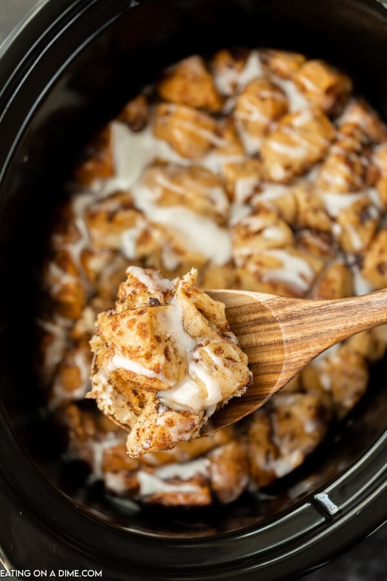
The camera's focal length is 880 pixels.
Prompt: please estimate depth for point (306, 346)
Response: About 37.5 cm

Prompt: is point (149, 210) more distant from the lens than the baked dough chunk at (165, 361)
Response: Yes

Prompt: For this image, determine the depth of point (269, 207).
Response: About 44.0 cm

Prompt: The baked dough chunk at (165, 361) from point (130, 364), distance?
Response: About 1.5 cm

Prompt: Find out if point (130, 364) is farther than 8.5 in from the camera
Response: Yes

